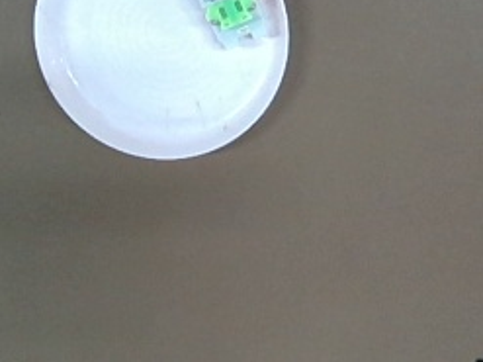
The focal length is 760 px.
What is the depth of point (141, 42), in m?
0.561
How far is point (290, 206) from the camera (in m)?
0.588
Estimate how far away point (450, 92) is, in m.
0.568
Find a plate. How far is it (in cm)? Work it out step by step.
Location: (137, 69)
Edge pixels: (34, 33), (288, 33)
Span in the image = 288 - 34 = 254 px
Actual span ≈ 18.5 cm
Depth = focal length * actual span / span in the image = 760 * 18.5 / 254 = 55.4 cm
